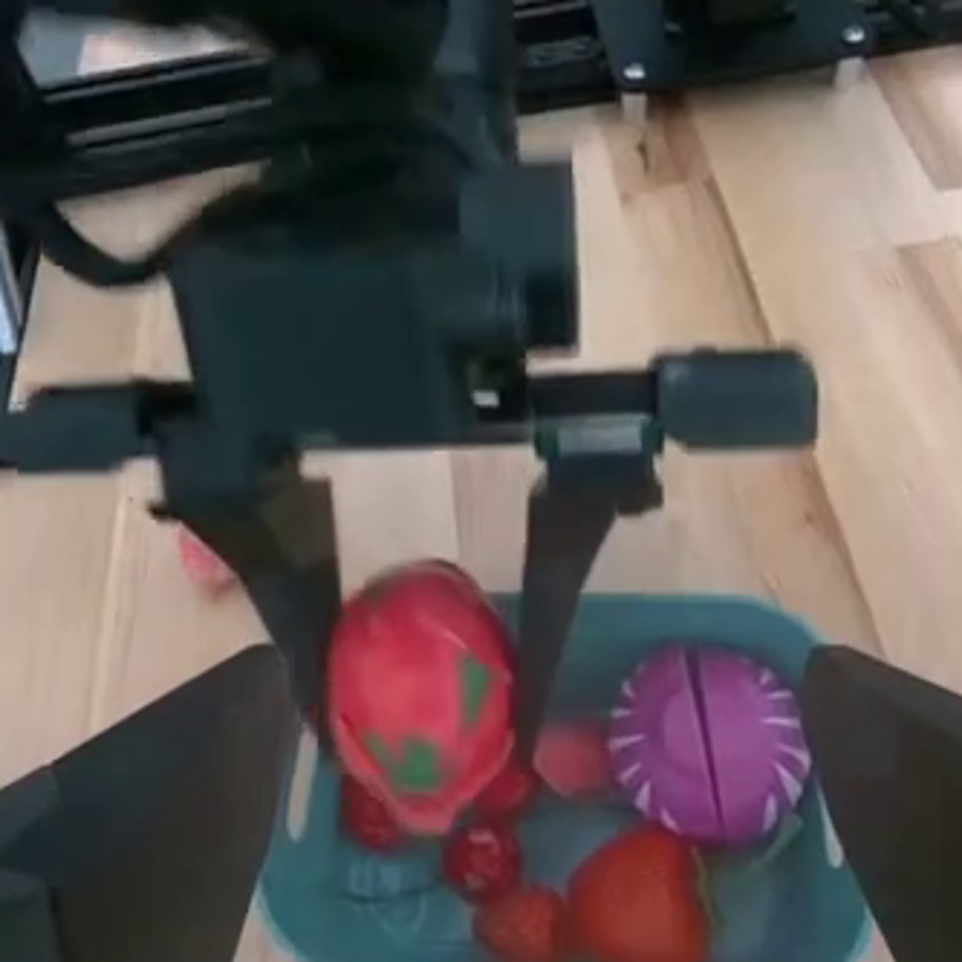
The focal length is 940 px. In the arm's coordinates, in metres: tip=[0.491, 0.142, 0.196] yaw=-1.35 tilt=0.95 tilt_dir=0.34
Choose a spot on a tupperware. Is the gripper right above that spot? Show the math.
Tupperware: at (553, 928)
Going straight down, the gripper lands at: (625, 927)
Gap right in the image: about -0.019 m
Gap up in the image: about 0.001 m
Image right, in the arm's axes = (cos(yaw), sin(yaw)) = (cos(-1.35), sin(-1.35)) = (0.219, -0.976)
Image up, in the arm's axes = (-sin(yaw), cos(yaw)) = (0.976, 0.219)
Move = gap right * image right + gap up * image up = -0.019 * (0.219, -0.976) + 0.001 * (0.976, 0.219) = (-0.003, 0.019) m
Goal = tip + move = (0.491, 0.142) + (-0.003, 0.019) = (0.488, 0.161) m
Distance to move = sqrt((-0.003)^2 + 0.019^2) = 0.019 m
Lined up (within 0.02 m)? 0.019 < 0.02, so yes
